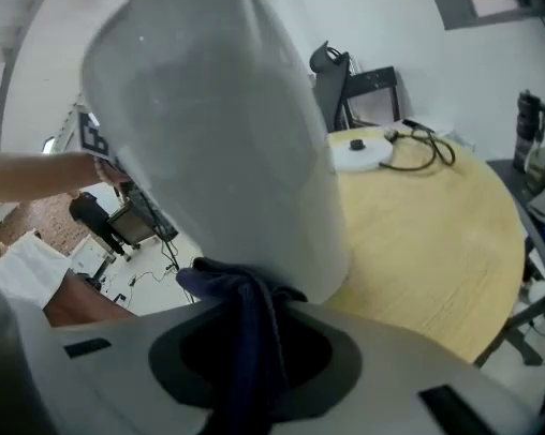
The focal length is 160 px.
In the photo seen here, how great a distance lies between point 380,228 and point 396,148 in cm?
22.0

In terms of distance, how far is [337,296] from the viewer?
0.148 meters

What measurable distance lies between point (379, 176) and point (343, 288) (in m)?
0.202

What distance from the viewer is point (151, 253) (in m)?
1.949

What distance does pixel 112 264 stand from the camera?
7.890 feet

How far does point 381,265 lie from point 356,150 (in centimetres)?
25.0

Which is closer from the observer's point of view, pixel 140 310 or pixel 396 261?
pixel 396 261

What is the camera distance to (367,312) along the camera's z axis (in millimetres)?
125

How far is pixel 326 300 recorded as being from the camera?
14.8 cm

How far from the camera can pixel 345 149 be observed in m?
0.325

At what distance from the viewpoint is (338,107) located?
2.601ft

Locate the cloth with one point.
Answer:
(258, 330)

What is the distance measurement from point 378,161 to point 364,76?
1.069m

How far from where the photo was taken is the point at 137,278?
1631 millimetres

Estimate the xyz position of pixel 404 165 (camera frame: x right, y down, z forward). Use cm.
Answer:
(23.4, -8.8, 23.6)

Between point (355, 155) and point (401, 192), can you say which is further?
point (355, 155)

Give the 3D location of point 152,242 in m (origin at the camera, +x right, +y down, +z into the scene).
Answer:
(-1.934, 0.428, 2.206)

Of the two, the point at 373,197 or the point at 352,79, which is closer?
the point at 373,197
